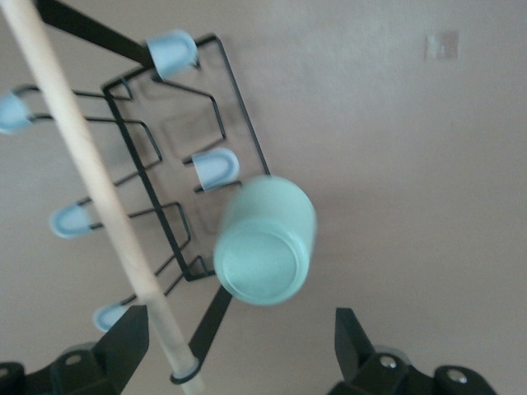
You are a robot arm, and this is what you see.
| the light blue cup at (264, 244) side-to-side offset from the fingertips | right by 0.4 inches |
| wrist image vertical delta from the gripper axis to the light blue cup at (264, 244) | up by 1.3 inches |
| end effector to the light blue cup at (264, 244) axial | 0.6 inches |
